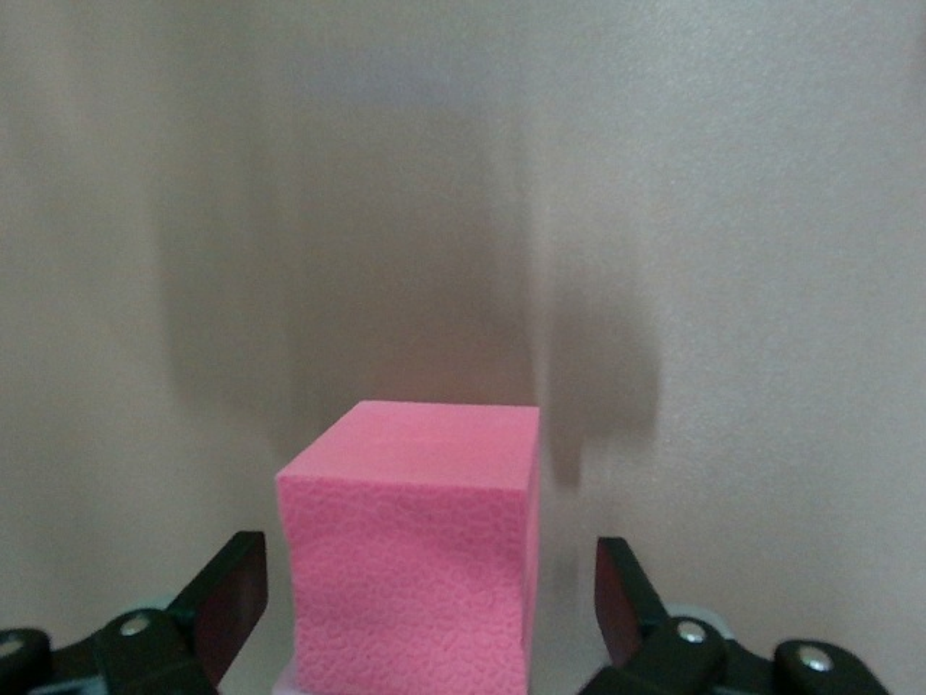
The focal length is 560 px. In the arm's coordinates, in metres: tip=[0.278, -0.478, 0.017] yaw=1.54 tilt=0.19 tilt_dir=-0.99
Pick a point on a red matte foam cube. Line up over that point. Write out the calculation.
Red matte foam cube: pixel (413, 565)
Going straight down, the gripper lands at: (432, 565)
Offset right in the picture ~ 0.003 m
Offset up in the picture ~ 0.021 m
Picture right, in the arm's axes = (cos(yaw), sin(yaw)) = (cos(1.54), sin(1.54)) = (0.031, 1.000)
Picture up, in the arm's axes = (-sin(yaw), cos(yaw)) = (-1.000, 0.031)
Move = offset right * picture right + offset up * picture up = 0.003 * (0.031, 1.000) + 0.021 * (-1.000, 0.031) = (-0.021, 0.004) m
Target = tip + move = (0.278, -0.478) + (-0.021, 0.004) = (0.257, -0.474) m
Length of the move = sqrt((-0.021)**2 + 0.004**2) = 0.021 m
Lined up before moving (within 0.02 m)? 0.021 >= 0.02, so no
